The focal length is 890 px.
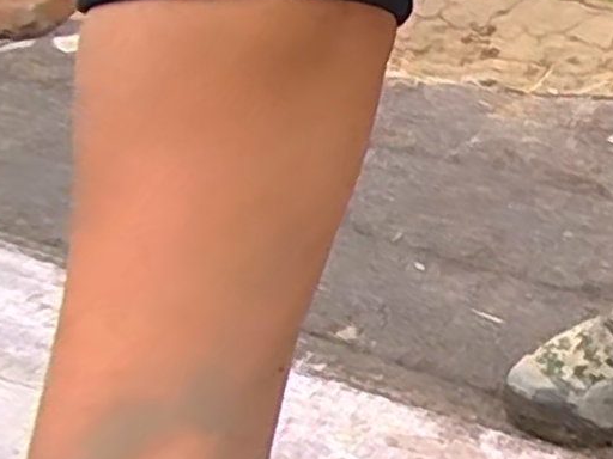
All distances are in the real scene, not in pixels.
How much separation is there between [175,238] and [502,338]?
495 mm

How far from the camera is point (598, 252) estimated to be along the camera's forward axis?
74.9cm

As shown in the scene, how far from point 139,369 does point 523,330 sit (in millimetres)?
507

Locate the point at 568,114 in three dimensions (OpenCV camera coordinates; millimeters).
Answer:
(297, -131, 992)

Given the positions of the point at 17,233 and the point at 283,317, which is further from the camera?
the point at 17,233

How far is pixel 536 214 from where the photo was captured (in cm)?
80.9

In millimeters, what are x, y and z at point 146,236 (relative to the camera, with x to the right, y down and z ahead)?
(-39, 2, 220)

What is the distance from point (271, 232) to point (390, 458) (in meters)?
0.367

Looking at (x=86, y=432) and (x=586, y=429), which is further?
(x=586, y=429)

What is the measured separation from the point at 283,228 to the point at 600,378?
1.340ft

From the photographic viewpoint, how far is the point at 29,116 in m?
1.072

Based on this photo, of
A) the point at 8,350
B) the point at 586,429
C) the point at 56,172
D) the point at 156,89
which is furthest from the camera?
the point at 56,172

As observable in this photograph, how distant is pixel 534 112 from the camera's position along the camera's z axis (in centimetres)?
102.0

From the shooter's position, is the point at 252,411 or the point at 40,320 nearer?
the point at 252,411

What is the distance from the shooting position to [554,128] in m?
0.955

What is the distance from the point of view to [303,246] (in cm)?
23.3

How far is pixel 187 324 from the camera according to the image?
21.9 centimetres

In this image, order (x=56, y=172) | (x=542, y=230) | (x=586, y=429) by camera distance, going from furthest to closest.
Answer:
(x=56, y=172), (x=542, y=230), (x=586, y=429)

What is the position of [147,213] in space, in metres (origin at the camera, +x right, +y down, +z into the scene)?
(-0.038, -0.004, 0.220)

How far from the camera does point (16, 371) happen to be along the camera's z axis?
2.178 ft

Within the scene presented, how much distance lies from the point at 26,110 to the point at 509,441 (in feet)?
2.456

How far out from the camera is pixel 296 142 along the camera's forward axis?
227 millimetres

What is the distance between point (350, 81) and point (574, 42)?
1.303 meters
